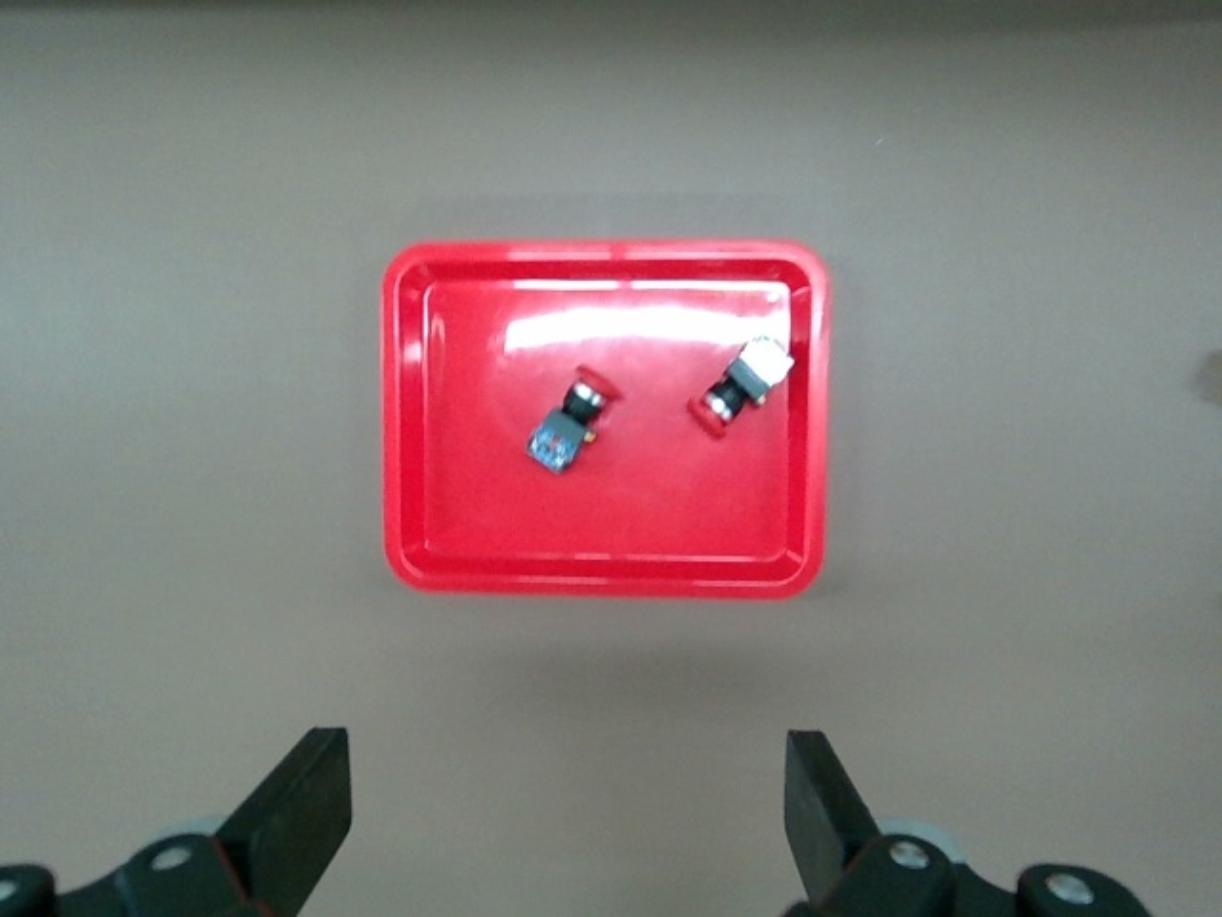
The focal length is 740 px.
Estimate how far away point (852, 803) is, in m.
0.120
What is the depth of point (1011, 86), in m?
0.546
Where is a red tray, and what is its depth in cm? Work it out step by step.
Location: (663, 507)
Endpoints: (384, 419), (823, 419)
Span in pixels = 823 − 384 = 439 px
Real span ≈ 32.7 cm
Distance = focal length × real span ÷ span in pixels = 740 × 32.7 ÷ 439 = 55.1 cm
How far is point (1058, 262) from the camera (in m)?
0.551
